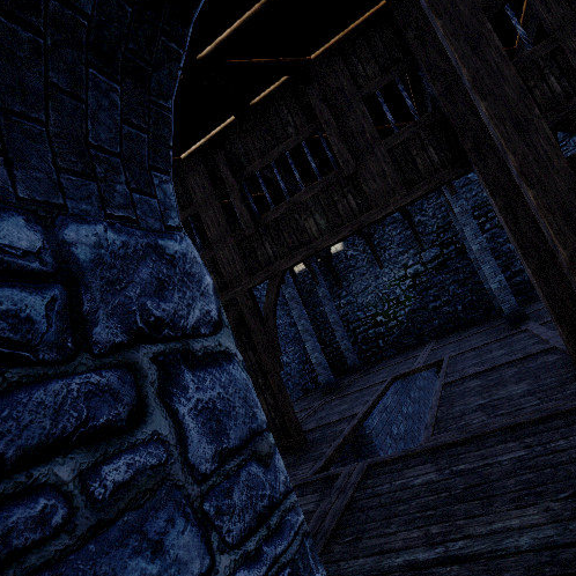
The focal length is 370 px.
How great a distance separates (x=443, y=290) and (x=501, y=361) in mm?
10104

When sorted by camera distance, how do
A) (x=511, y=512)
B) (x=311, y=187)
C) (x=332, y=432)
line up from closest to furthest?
(x=511, y=512) < (x=311, y=187) < (x=332, y=432)

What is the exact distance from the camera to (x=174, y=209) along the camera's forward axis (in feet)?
6.70

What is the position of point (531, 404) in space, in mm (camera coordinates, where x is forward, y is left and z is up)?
(4041, -2806, -1338)

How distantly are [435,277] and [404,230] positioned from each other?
2578mm

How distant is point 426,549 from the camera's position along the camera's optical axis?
2395 mm

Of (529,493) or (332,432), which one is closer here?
(529,493)

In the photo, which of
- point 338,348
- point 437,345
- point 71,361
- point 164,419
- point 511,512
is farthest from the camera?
point 338,348

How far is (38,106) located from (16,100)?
3.0 inches

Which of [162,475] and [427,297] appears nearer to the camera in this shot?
[162,475]

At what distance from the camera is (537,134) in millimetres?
3033

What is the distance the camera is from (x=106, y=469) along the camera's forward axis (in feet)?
3.81

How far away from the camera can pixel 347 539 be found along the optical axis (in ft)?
9.74

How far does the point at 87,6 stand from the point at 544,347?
288 inches

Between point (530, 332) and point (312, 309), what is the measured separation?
11.6 meters

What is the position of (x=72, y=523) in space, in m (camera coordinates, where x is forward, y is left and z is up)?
(1.02, 0.58, -0.64)

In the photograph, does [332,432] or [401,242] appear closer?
[332,432]

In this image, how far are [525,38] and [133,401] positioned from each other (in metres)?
6.37

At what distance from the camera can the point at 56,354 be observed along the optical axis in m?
1.20

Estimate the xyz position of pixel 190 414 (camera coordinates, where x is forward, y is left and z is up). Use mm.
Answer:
(1527, 392, -520)

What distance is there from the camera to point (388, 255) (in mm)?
17275

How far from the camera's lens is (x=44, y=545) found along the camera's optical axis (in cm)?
95

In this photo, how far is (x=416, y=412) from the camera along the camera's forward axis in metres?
10.4
